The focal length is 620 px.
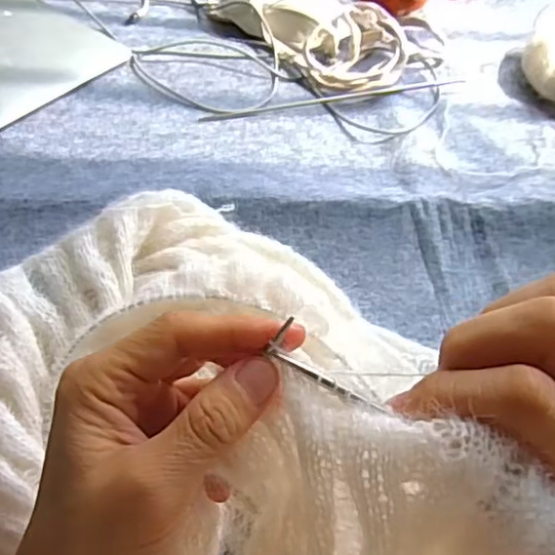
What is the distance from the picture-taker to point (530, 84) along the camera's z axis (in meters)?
0.58

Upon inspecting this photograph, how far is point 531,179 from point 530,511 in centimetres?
37.1

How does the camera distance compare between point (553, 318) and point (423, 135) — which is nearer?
point (553, 318)

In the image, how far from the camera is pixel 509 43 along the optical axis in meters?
0.62

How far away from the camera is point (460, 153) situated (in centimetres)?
51.3

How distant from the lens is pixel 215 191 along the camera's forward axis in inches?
16.62

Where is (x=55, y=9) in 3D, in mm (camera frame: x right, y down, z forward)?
(-203, -239, 545)

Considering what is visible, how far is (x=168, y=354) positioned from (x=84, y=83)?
1.210ft

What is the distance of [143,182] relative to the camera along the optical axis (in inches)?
16.65

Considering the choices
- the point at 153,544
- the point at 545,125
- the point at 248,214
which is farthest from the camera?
the point at 545,125

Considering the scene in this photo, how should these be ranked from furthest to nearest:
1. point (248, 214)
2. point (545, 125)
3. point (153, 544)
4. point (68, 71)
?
point (545, 125) > point (68, 71) > point (248, 214) > point (153, 544)

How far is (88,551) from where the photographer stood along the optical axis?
0.591 ft

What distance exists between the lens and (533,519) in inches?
6.94

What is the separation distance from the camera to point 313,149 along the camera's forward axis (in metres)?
0.49

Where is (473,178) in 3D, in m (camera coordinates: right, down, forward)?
(0.140, -0.072, 0.496)

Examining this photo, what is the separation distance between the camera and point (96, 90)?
0.49 metres

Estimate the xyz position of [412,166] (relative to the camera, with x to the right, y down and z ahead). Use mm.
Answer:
(95, -82, 492)

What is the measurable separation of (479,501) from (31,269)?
9.60 inches

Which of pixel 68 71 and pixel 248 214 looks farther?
pixel 68 71

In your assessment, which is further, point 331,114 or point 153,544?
point 331,114

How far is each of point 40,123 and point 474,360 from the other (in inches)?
15.08

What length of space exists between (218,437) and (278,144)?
0.34 meters

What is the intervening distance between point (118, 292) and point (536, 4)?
57.0 cm
